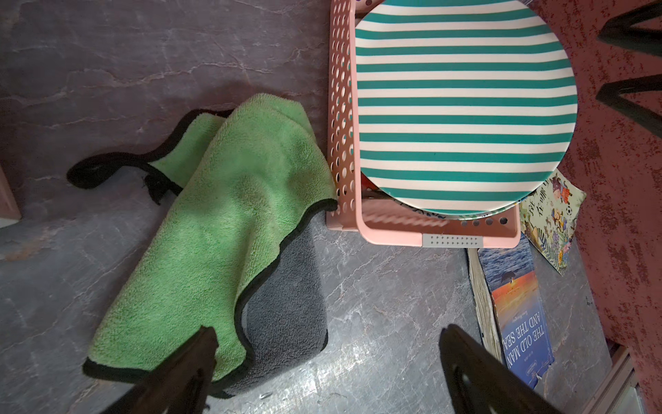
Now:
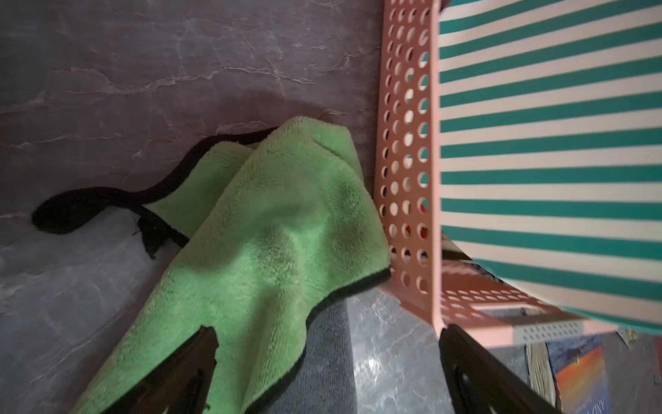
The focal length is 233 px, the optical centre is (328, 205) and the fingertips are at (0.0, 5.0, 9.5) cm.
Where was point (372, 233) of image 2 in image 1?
[321, 174]
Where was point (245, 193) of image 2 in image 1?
[224, 145]
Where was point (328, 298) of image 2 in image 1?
[295, 229]
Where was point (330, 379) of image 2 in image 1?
[303, 290]
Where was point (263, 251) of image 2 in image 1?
[241, 191]
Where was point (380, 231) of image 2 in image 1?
[327, 173]
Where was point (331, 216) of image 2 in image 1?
[292, 167]
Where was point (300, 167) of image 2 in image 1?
[264, 127]
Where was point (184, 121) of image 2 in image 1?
[173, 104]
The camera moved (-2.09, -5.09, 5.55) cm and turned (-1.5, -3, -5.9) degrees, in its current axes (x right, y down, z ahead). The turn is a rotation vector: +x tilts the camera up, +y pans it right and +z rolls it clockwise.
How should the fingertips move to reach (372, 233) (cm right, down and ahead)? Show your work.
In image 1: (321, 174)
Lens distortion: small
Corrected for the turn = (321, 174) rotated by (1.5, 3, 5.9) degrees = (337, 168)
Disparity in y = 168 - 233 = -65 px
Pixels from centre = 168 - 205 = -37 px
Depth = (focal length × move down - pixels from centre × move ahead) / disparity = (233 × (-5.09) - (-37) × 5.55) / (-65) = (-1185.97 - (-205.35)) / (-65) = -980.62 / (-65) = 15.1 cm
Right of the camera = (x - centre x) × depth / focal length = (372 - 328) × 15.1 / 233 = 2.9 cm
Down from the camera = (y - centre y) × depth / focal length = (233 - 205) × 15.1 / 233 = 1.8 cm
Offset = (right, down, depth) - fingertips = (2.9, 1.8, 15.1) - (0.0, 5.0, 9.5) = (2.9, -3.2, 5.6) cm
Would closing now pinch that exact spot? no
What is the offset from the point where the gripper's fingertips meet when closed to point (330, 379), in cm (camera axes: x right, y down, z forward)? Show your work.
In image 1: (303, 290)
Lens distortion: small
Corrected for the turn = (303, 290) rotated by (1.5, 3, 5.9) degrees = (307, 280)
Disparity in y = 280 - 379 = -99 px
Pixels from centre = 280 - 205 = 75 px
Depth = (focal length × move down - pixels from centre × move ahead) / disparity = (233 × (-5.09) - 75 × 5.55) / (-99) = (-1185.97 - 416.25) / (-99) = -1602.22 / (-99) = 16.2 cm
Right of the camera ≈ 0.1 cm
Down from the camera ≈ 11.4 cm
Offset = (right, down, depth) - fingertips = (0.1, 11.4, 16.2) - (0.0, 5.0, 9.5) = (0.1, 6.4, 6.7) cm
Would closing now pinch that exact spot? no
